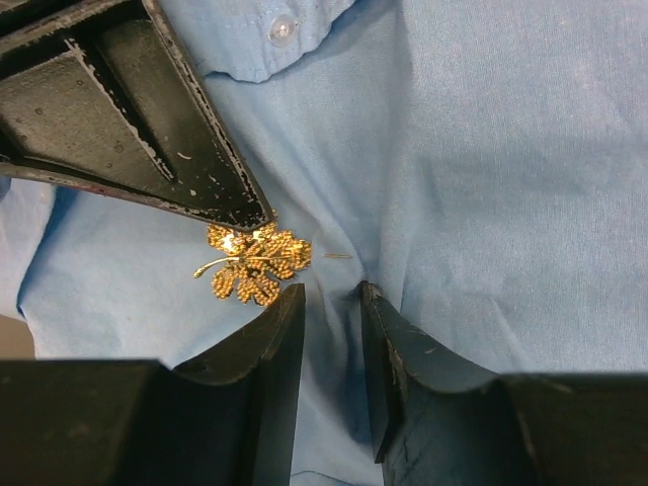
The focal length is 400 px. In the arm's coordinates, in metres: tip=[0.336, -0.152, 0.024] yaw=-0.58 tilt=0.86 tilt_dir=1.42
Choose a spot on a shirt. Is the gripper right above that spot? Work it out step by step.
Shirt: pixel (486, 151)
Going straight down, the gripper lands at: (331, 294)
Gap right in the image ~ 0.053 m
Gap up in the image ~ 0.050 m
Image right, in the arm's axes = (cos(yaw), sin(yaw)) = (cos(-0.58), sin(-0.58)) = (0.836, -0.548)
Image up, in the arm's axes = (-sin(yaw), cos(yaw)) = (0.548, 0.836)
Move = gap right * image right + gap up * image up = 0.053 * (0.836, -0.548) + 0.050 * (0.548, 0.836) = (0.072, 0.013) m
New position = tip + move = (0.336, -0.152) + (0.072, 0.013) = (0.408, -0.139) m
Distance to move = sqrt(0.072**2 + 0.013**2) = 0.073 m
Lined up (within 0.02 m)? 0.073 >= 0.02, so no
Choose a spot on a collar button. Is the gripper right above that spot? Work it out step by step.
Collar button: pixel (280, 30)
Going straight down, the gripper lands at: (331, 294)
Gap right in the image ~ -0.016 m
Gap up in the image ~ 0.096 m
Image right, in the arm's axes = (cos(yaw), sin(yaw)) = (cos(-0.58), sin(-0.58)) = (0.836, -0.548)
Image up, in the arm's axes = (-sin(yaw), cos(yaw)) = (0.548, 0.836)
Move = gap right * image right + gap up * image up = -0.016 * (0.836, -0.548) + 0.096 * (0.548, 0.836) = (0.039, 0.089) m
New position = tip + move = (0.336, -0.152) + (0.039, 0.089) = (0.375, -0.063) m
Distance to move = sqrt(0.039**2 + 0.089**2) = 0.097 m
Lined up (within 0.02 m)? 0.097 >= 0.02, so no
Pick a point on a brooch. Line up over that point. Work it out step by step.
Brooch: pixel (253, 263)
Going straight down, the gripper lands at: (331, 294)
Gap right in the image ~ -0.031 m
Gap up in the image ~ 0.011 m
Image right, in the arm's axes = (cos(yaw), sin(yaw)) = (cos(-0.58), sin(-0.58)) = (0.836, -0.548)
Image up, in the arm's axes = (-sin(yaw), cos(yaw)) = (0.548, 0.836)
Move = gap right * image right + gap up * image up = -0.031 * (0.836, -0.548) + 0.011 * (0.548, 0.836) = (-0.020, 0.026) m
New position = tip + move = (0.336, -0.152) + (-0.020, 0.026) = (0.316, -0.126) m
Distance to move = sqrt((-0.020)**2 + 0.026**2) = 0.033 m
Already lined up (within 0.02 m)? 0.033 >= 0.02, so no
